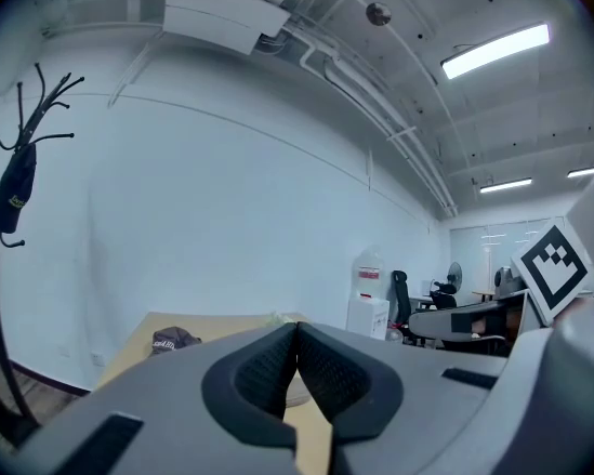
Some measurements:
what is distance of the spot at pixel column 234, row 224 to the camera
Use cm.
The depth is 113.6 cm.

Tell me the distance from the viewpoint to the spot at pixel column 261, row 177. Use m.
Roughly 1.276 m.

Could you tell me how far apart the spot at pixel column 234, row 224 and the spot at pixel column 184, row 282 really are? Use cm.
Roughly 52.0 cm.

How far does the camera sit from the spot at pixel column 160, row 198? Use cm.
About 88.3 cm from the camera.

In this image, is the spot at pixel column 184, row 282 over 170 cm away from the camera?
Nope

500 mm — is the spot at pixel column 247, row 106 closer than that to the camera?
Nope

